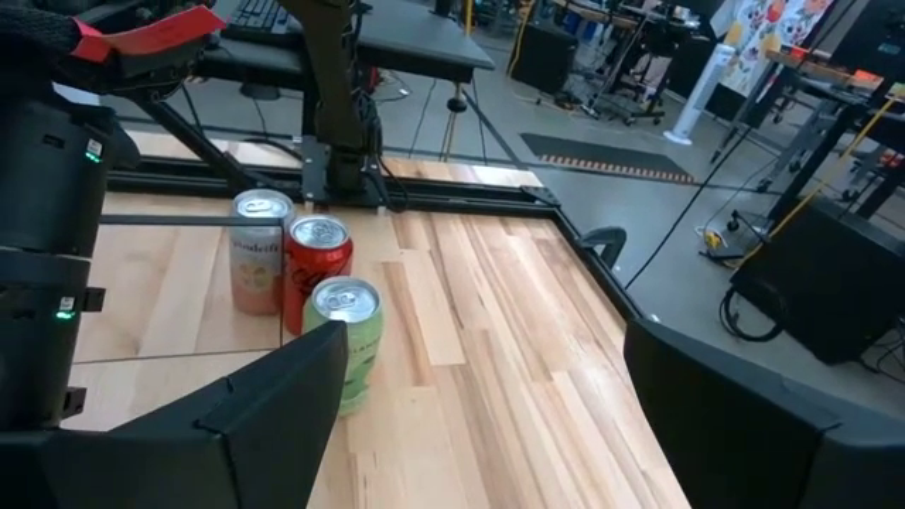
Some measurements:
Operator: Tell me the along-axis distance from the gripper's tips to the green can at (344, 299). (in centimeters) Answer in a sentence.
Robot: Along the tool axis, the green can at (344, 299) sits beyond the tool tip by 23.6 cm.
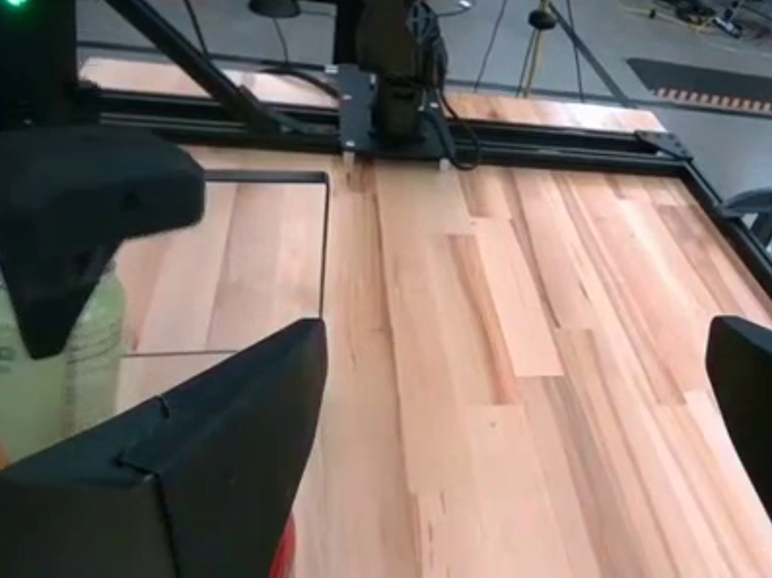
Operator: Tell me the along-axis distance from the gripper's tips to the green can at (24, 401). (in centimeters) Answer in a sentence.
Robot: Along the tool axis, the green can at (24, 401) sits beyond the tool tip by 11.6 cm.
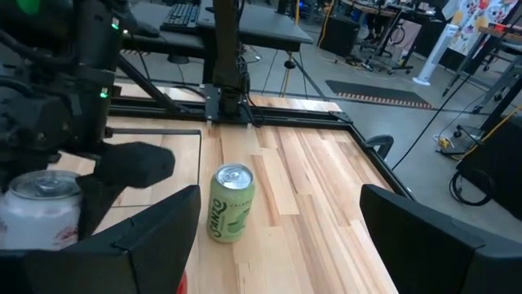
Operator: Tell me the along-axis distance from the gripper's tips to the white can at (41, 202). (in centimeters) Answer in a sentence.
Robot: Along the tool axis, the white can at (41, 202) sits beyond the tool tip by 9.0 cm.
